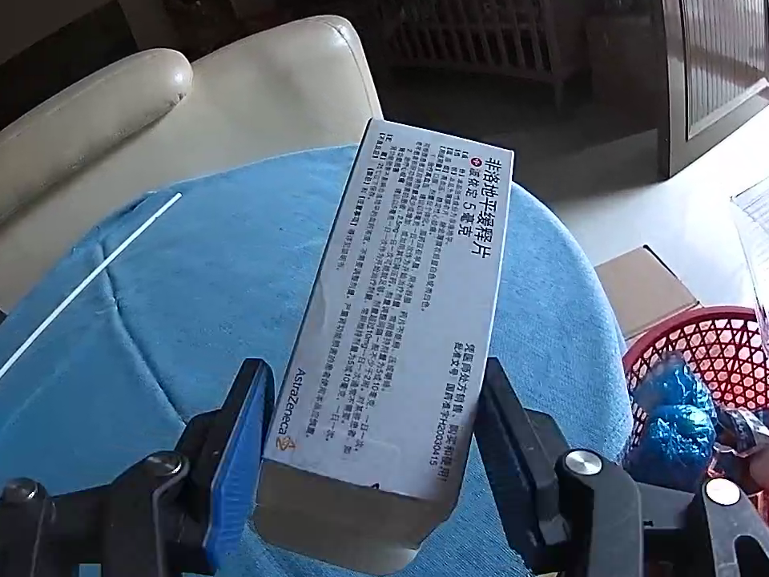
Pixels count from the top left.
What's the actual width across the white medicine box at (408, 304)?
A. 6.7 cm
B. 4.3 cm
B.

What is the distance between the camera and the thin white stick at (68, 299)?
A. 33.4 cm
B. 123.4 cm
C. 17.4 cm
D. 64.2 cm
D.

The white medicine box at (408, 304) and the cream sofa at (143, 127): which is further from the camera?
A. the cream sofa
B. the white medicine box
A.

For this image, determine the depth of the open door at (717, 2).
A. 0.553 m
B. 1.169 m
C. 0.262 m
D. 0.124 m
B.

